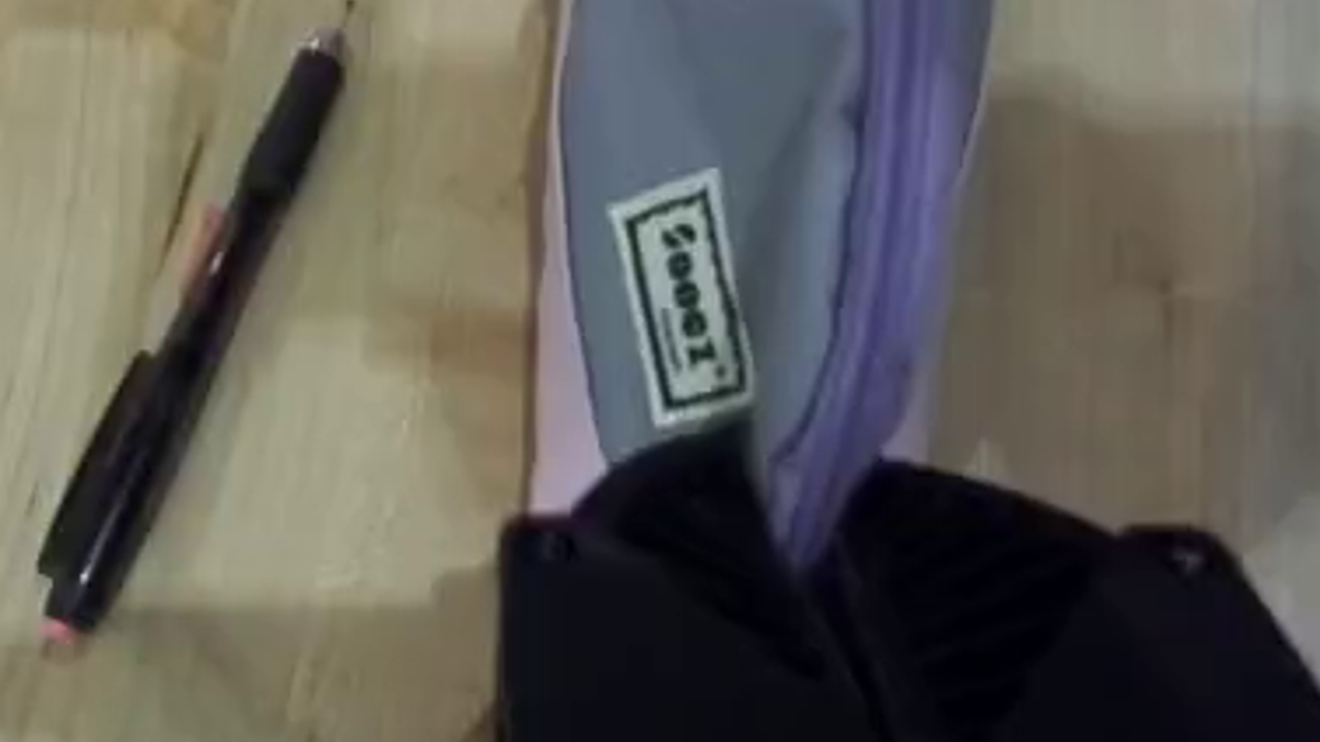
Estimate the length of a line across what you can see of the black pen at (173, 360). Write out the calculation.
True size ≈ 13.2 cm
Endpoints: (57, 624), (318, 36)
Size in the image = √((318 − 57)² + (624 − 36)²) = 643 px
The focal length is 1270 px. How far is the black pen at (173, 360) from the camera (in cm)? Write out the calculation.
Distance = focal length × true size ÷ size in the image = 1270 × 13.2 ÷ 643 = 26.1 cm
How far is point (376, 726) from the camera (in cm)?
23.6
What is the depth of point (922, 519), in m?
0.161
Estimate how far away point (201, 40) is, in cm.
27.8
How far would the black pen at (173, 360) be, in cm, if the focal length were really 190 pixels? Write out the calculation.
Distance = focal length × true size ÷ size in the image = 190 × 13.2 ÷ 643 = 3.9 cm
